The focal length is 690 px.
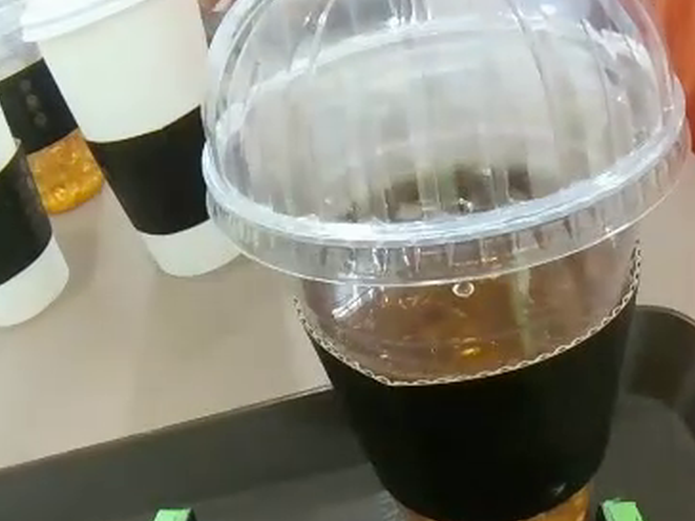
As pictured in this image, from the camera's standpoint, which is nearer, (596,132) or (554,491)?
(596,132)

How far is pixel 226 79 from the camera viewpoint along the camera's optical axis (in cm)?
11.5

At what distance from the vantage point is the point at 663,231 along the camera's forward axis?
31.2 centimetres

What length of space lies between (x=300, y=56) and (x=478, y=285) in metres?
0.044

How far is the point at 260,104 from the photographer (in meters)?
0.108

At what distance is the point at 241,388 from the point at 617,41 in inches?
9.33

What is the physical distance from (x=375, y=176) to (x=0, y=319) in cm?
35.4

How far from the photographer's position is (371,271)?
0.101m

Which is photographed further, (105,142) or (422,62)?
(105,142)

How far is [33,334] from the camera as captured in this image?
1.209 ft

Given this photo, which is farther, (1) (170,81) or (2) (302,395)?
(1) (170,81)

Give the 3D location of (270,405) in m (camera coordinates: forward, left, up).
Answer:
(0.242, 0.028, -0.051)

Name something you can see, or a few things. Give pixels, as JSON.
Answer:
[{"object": "clear dome-lidded coffee cup", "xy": [453, 292]}]

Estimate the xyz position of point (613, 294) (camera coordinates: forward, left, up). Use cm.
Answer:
(11.7, -4.8, -0.6)

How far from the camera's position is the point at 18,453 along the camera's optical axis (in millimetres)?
296

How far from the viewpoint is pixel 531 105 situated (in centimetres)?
9.3

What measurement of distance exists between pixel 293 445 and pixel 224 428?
0.026 meters

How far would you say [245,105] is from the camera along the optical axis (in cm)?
11.0
